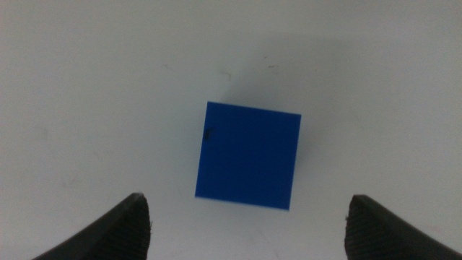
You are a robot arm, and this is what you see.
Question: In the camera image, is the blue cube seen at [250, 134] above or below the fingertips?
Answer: Above.

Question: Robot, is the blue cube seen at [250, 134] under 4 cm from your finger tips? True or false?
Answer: False.

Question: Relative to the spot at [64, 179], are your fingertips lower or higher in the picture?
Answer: Lower.

